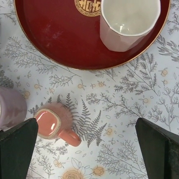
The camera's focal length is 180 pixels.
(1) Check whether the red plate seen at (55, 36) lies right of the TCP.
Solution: no
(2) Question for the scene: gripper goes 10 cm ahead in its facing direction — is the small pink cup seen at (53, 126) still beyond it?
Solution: no
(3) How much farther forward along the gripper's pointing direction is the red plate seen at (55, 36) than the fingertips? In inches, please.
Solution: 9.6 in
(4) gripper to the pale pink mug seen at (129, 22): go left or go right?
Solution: right
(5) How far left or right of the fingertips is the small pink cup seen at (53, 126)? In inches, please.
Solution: left 2.0 in
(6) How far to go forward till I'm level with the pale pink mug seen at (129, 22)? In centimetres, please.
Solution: 23.7 cm
